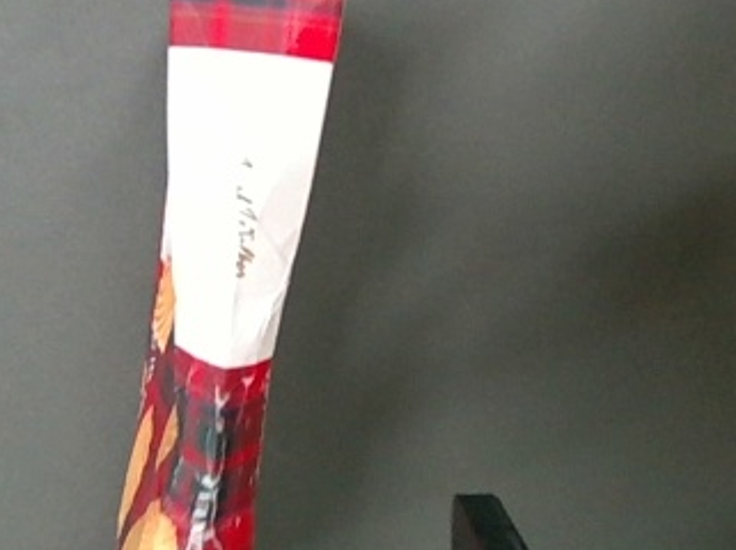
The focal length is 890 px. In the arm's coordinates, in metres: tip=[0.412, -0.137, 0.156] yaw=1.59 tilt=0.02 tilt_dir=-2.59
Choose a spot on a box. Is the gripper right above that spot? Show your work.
Box: at (212, 441)
Going straight down, the gripper lands at: (201, 413)
Gap right in the image ≈ 0.003 m
Gap up in the image ≈ -0.007 m
Image right, in the arm's axes = (cos(yaw), sin(yaw)) = (cos(1.59), sin(1.59)) = (-0.019, 1.000)
Image up, in the arm's axes = (-sin(yaw), cos(yaw)) = (-1.000, -0.019)
Move = gap right × image right + gap up × image up = 0.003 × (-0.019, 1.000) + (-0.007) × (-1.000, -0.019) = (0.007, 0.003) m
Target = tip + move = (0.412, -0.137) + (0.007, 0.003) = (0.419, -0.134) m
Length of the move = √(0.007² + 0.003²) = 0.008 m
Lined up (within 0.02 m)? 0.008 < 0.02, so yes
